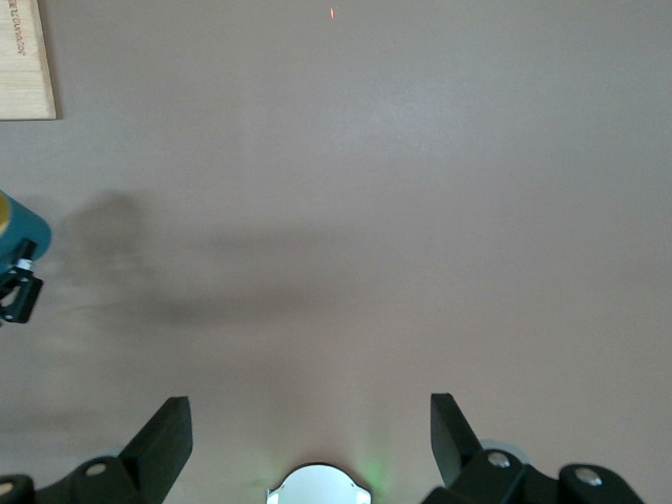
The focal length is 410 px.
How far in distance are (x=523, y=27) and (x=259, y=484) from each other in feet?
2.838

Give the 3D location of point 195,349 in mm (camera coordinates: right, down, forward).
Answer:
(-240, 160, 680)

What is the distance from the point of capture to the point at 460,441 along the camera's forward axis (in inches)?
4.56

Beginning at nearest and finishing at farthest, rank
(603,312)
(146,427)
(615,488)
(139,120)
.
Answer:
(615,488) → (146,427) → (139,120) → (603,312)

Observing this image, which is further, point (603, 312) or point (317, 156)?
point (603, 312)

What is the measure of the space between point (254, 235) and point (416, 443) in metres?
0.464

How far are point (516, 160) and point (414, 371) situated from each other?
0.376 meters

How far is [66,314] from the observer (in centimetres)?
66.6

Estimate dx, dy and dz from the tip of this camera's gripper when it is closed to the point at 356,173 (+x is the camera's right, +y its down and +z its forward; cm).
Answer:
(3.8, -18.0, 44.9)

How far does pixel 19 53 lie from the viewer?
55.8cm

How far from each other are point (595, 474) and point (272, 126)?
578mm

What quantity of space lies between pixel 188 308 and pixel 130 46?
397mm

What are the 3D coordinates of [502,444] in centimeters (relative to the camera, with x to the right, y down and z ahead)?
(29.2, 34.1, 72.0)

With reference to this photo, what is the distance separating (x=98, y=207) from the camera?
624 millimetres

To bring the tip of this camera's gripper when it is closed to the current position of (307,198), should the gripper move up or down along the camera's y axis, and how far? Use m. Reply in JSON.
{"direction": "up", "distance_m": 0.143}

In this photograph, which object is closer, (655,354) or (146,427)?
(146,427)

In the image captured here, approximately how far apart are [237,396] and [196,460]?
15.6 cm

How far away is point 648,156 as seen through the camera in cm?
60.5

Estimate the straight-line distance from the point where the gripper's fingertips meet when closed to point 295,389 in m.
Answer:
0.564

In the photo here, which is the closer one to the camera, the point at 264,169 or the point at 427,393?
the point at 264,169

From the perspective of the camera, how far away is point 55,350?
0.681 metres

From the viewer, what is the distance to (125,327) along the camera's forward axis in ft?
2.202

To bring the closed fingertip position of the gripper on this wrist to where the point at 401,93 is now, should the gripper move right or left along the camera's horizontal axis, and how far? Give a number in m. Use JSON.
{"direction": "right", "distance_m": 0.102}

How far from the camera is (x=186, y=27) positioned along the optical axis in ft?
1.858

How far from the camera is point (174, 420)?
0.135 metres

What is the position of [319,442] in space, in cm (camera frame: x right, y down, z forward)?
(-3.4, 33.7, 72.2)

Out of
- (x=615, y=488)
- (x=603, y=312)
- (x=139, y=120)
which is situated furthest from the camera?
(x=603, y=312)
